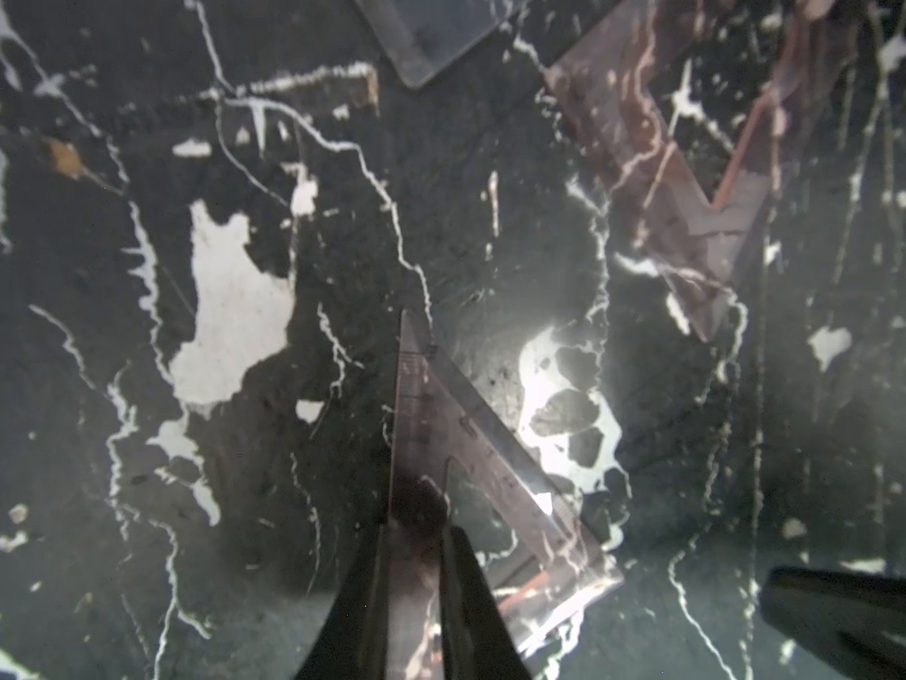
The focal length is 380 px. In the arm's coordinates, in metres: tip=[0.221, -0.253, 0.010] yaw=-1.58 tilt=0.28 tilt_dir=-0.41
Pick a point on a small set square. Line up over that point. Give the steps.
Small set square: pixel (475, 448)
Going straight down, the gripper lands at: (416, 541)
Gap right in the picture ≈ 0.015 m
Gap up in the picture ≈ 0.024 m
Picture right, in the arm's axes = (cos(yaw), sin(yaw)) = (cos(-1.58), sin(-1.58)) = (-0.009, -1.000)
Picture up, in the arm's axes = (-sin(yaw), cos(yaw)) = (1.000, -0.009)
Move = gap right * picture right + gap up * picture up = 0.015 * (-0.009, -1.000) + 0.024 * (1.000, -0.009) = (0.024, -0.015) m
New position = tip + move = (0.221, -0.253) + (0.024, -0.015) = (0.245, -0.268) m
Length of the move = sqrt(0.024^2 + (-0.015)^2) = 0.028 m
Lined up to begin with (within 0.02 m)? 0.028 >= 0.02, so no
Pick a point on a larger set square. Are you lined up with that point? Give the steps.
Larger set square: pixel (621, 146)
Going straight down, the gripper lands at: (416, 541)
Gap right in the picture ≈ 0.044 m
Gap up in the picture ≈ 0.089 m
Picture right, in the arm's axes = (cos(yaw), sin(yaw)) = (cos(-1.58), sin(-1.58)) = (-0.009, -1.000)
Picture up, in the arm's axes = (-sin(yaw), cos(yaw)) = (1.000, -0.009)
Move = gap right * picture right + gap up * picture up = 0.044 * (-0.009, -1.000) + 0.089 * (1.000, -0.009) = (0.089, -0.045) m
New position = tip + move = (0.221, -0.253) + (0.089, -0.045) = (0.310, -0.298) m
Length of the move = sqrt(0.089^2 + (-0.045)^2) = 0.100 m
Lined up (within 0.02 m)? 0.100 >= 0.02, so no
